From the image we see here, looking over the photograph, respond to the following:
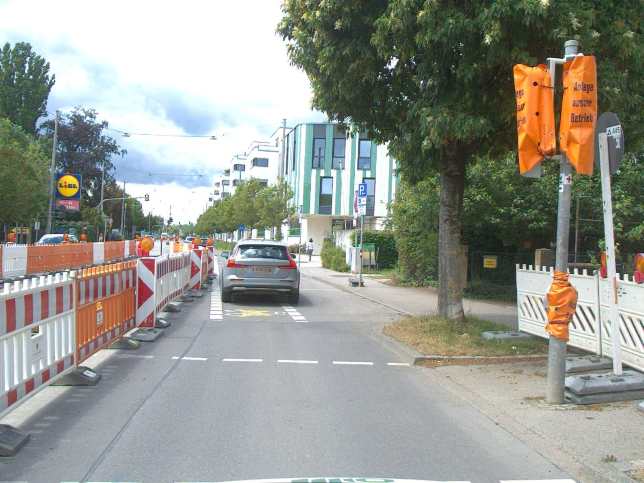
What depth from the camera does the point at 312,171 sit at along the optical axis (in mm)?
58282

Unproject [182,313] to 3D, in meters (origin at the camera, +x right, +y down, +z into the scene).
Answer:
(-2.77, 1.37, 12.87)

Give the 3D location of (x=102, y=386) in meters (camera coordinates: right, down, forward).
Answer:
(-2.26, 1.42, 6.64)

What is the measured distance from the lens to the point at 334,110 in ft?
39.4

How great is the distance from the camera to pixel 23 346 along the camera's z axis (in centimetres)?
534

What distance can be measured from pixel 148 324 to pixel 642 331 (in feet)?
22.1

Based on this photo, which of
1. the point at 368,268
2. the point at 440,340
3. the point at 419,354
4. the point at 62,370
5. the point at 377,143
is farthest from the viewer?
the point at 368,268

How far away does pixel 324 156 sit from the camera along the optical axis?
5834 cm

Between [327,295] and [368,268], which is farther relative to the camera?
[368,268]

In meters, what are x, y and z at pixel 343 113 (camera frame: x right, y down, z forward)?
(0.40, -2.30, 12.25)

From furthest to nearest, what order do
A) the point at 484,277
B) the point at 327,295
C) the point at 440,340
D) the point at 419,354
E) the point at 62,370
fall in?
the point at 484,277
the point at 327,295
the point at 440,340
the point at 419,354
the point at 62,370

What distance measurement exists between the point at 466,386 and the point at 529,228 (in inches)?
536

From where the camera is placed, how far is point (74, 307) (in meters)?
6.75

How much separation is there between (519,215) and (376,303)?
4293 mm

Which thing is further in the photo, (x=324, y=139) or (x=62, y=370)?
(x=324, y=139)

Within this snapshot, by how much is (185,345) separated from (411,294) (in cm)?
1090

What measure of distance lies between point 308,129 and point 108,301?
168ft

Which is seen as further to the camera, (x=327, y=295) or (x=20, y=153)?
(x=20, y=153)

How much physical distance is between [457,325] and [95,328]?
5.53m

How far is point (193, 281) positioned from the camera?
1696 cm

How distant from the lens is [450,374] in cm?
763

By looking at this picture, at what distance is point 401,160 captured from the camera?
32.6 ft

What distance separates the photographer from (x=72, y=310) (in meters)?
6.56
